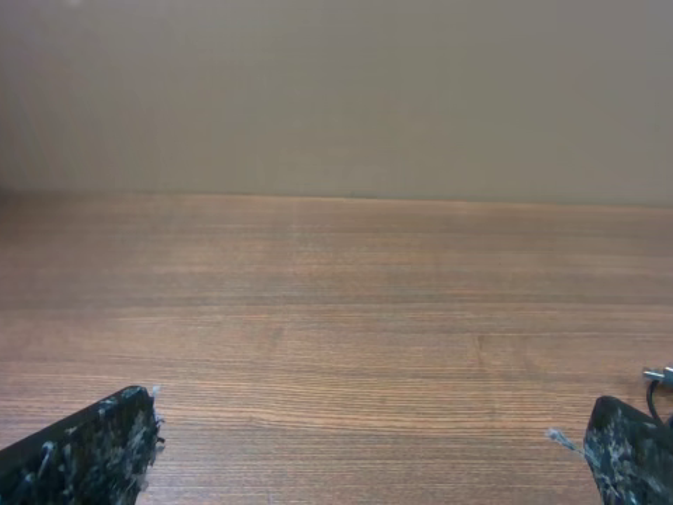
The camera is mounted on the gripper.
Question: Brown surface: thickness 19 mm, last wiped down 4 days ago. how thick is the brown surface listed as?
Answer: It's listed as 19 mm thick.

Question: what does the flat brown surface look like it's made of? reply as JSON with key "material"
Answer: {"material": "wood or wood-look laminate"}

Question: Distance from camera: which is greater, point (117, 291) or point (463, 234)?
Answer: point (463, 234)

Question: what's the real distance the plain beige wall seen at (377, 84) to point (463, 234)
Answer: approximately 8.4 inches

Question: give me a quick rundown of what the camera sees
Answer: A mostly empty brown surface with horizontal grain fills the lower part of the view, with a plain greyish-beige backdrop behind it. Two dark, scuffed gripper fingers poke in at the bottom corners. At the right edge there's a small metallic piece with a black cord.

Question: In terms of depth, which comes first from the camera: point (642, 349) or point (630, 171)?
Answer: point (642, 349)

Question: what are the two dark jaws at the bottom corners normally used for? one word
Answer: Gripping

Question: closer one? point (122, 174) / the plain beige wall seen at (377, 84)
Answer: the plain beige wall seen at (377, 84)

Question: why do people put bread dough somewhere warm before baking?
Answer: Warmth helps the yeast work faster so the dough rises.

